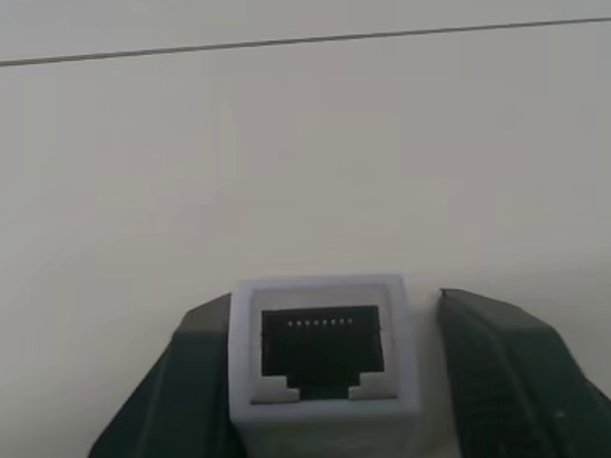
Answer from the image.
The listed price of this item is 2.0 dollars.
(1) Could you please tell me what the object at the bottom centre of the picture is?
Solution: It is a white network cable coupler with an Ethernet-style socket facing the camera.
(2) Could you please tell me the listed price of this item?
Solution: 2.0 dollars.
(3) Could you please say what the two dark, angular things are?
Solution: The gripper's fingers.
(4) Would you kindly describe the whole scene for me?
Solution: A white coupler with a dark network socket sits between two dark gripper fingers at the bottom of the view. Behind it is a plain, pale surface with a thin dark line running across it near the top.
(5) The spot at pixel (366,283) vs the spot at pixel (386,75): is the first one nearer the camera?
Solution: Yep.
